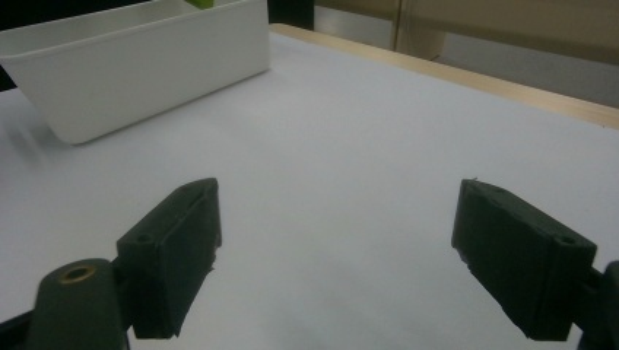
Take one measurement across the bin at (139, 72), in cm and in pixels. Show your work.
True size ≈ 25.3 cm
Edges: (22, 90), (267, 41)
Size in the image = √((267 - 22)² + (90 - 41)²) = 250 px
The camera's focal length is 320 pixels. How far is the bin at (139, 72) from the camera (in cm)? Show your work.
Depth = focal length × true size / size in the image = 320 × 25.3 / 250 = 32.4 cm
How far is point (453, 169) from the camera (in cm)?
26.9
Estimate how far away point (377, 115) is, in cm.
34.0
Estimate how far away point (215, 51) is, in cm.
36.1
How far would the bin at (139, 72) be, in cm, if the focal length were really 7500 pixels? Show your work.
Depth = focal length × true size / size in the image = 7500 × 25.3 / 250 = 759.0 cm
